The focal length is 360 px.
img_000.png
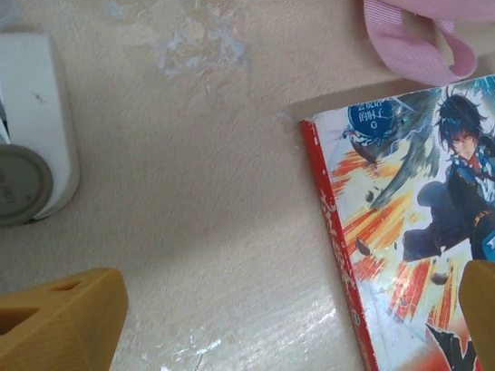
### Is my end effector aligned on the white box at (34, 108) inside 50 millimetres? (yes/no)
no

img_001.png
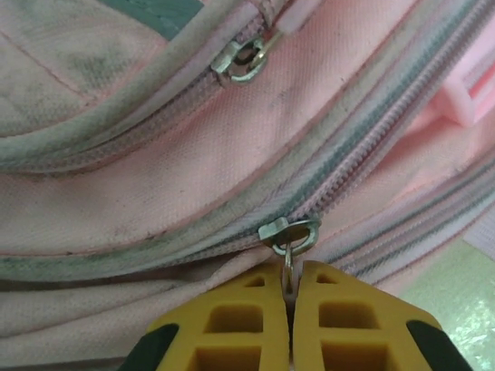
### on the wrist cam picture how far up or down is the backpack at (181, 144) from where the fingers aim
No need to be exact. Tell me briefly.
Offset is 38 millimetres up.

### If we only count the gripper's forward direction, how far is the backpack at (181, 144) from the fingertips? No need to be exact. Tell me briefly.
Still 5 millimetres.

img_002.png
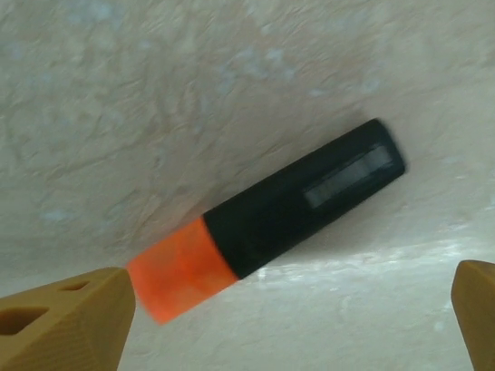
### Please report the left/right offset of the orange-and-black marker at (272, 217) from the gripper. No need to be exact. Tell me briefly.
Roughly 7 millimetres left for the orange-and-black marker at (272, 217).

